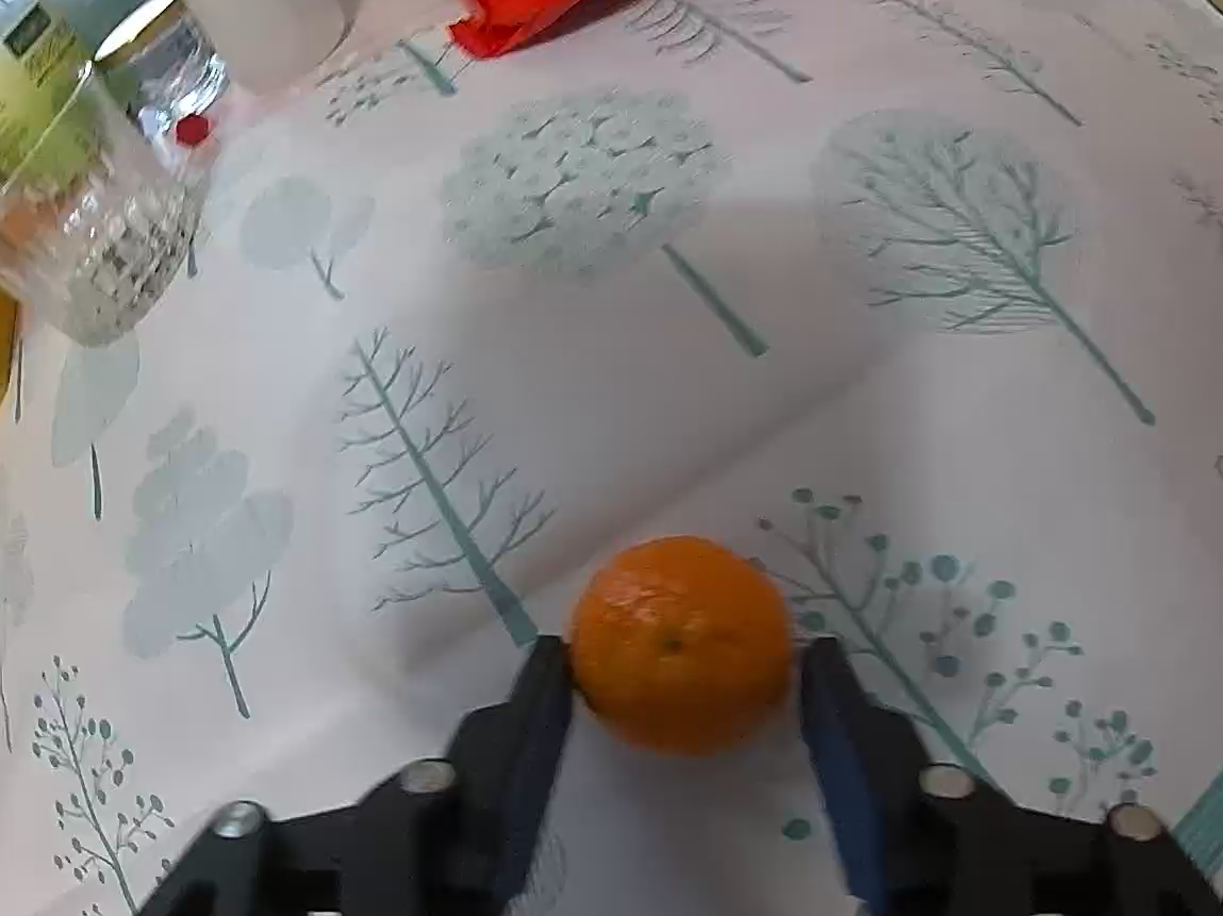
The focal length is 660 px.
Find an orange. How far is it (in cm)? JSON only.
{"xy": [678, 642], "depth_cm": 10.1}
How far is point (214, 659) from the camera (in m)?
0.139
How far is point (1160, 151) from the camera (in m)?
0.179
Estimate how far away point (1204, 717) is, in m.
0.120
